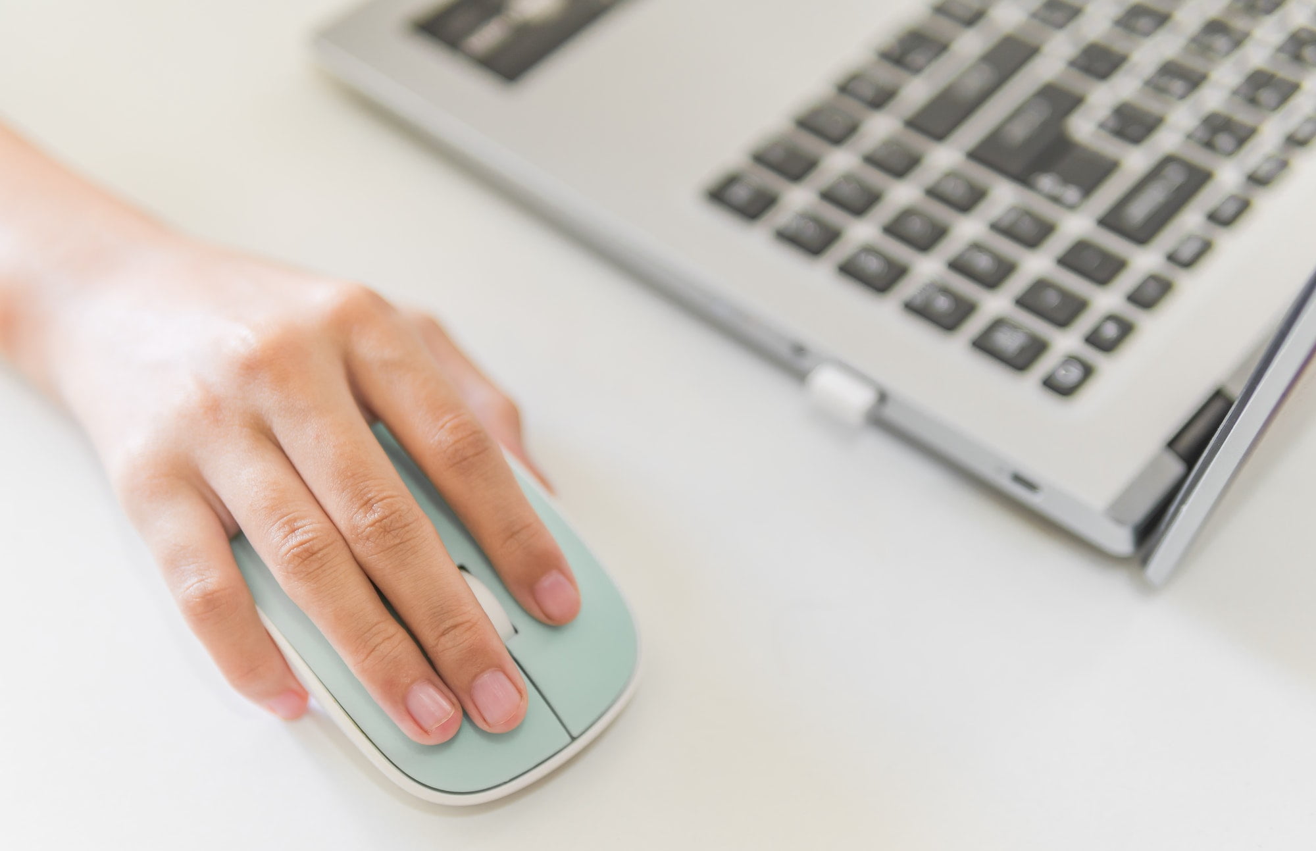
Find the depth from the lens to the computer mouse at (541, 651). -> 32.7 centimetres
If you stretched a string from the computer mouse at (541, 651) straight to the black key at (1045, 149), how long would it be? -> 17.0 centimetres
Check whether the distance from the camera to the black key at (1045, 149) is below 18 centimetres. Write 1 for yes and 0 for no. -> 0
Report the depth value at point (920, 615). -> 34.6 centimetres
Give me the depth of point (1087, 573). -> 35.0 centimetres
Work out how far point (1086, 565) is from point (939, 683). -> 4.4 centimetres
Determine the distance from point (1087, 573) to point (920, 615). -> 3.8 centimetres
